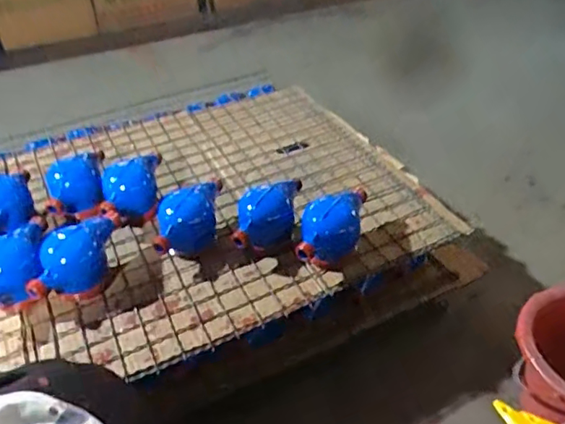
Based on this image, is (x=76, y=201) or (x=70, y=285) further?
(x=76, y=201)

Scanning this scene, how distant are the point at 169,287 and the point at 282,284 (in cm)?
15.7

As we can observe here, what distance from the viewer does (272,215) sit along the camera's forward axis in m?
0.754

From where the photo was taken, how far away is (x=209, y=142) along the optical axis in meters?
1.007

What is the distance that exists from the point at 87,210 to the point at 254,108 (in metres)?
0.428

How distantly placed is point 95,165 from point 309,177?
0.357 metres

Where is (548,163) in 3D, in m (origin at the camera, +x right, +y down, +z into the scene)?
(1.021, -0.185, 2.017)

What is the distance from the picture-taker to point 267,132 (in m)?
1.033

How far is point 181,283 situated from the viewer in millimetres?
737

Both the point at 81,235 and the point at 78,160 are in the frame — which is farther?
the point at 78,160

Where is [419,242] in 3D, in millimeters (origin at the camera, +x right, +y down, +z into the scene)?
(207, 46, 792)

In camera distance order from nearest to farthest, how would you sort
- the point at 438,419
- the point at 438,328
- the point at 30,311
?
the point at 30,311 < the point at 438,419 < the point at 438,328

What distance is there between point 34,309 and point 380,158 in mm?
618

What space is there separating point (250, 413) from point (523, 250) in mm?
704

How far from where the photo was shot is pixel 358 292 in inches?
29.75

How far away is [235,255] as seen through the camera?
30.41 inches

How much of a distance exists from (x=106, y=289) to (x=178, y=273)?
0.325ft

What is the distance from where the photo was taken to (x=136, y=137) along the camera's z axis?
1008 mm

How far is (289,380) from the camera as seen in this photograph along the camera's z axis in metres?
0.729

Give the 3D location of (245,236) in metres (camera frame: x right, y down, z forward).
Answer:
(-0.051, 0.033, 0.725)

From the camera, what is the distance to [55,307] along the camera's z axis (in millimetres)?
710

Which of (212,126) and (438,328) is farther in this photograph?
(212,126)

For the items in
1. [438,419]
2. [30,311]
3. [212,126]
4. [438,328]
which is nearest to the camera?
[30,311]
